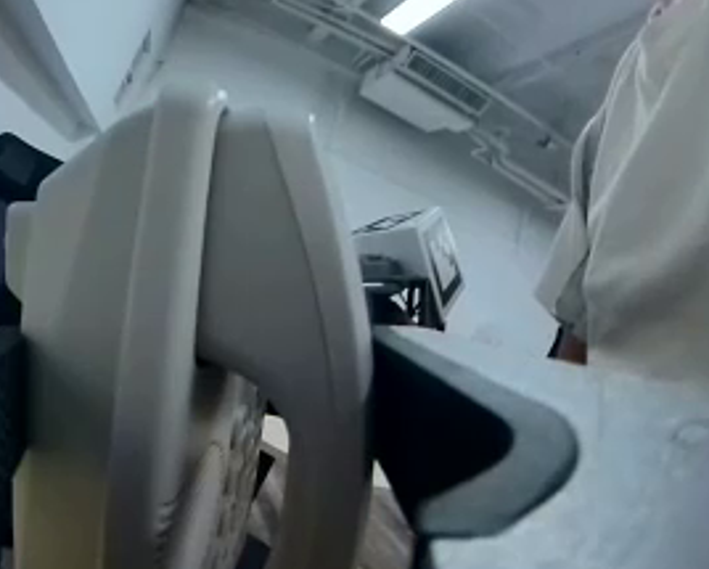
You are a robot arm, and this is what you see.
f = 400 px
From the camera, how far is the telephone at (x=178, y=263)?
Approximately 9 cm
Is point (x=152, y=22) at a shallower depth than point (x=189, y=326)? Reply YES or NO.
NO
